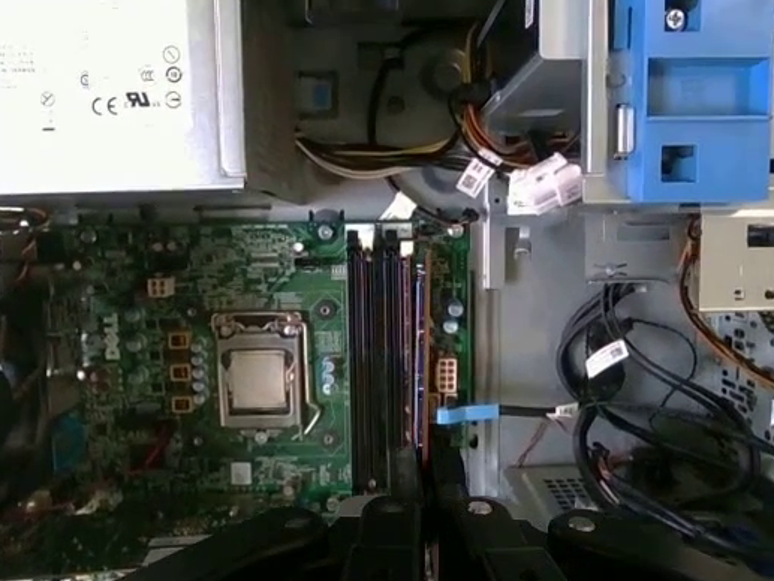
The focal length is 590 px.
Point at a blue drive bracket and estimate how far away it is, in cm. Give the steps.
Position in the image: (693, 24)
Endpoints: (623, 62), (773, 62)
Apparent size = 773 - 623 = 150 px
Actual size: about 4.2 cm
Depth = focal length * actual size / apparent size = 590 * 4.2 / 150 = 16.5 cm
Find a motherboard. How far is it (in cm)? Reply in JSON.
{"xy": [253, 366], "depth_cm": 33.2}
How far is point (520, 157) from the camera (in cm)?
30.6
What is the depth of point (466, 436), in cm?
34.5
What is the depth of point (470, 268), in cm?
34.0
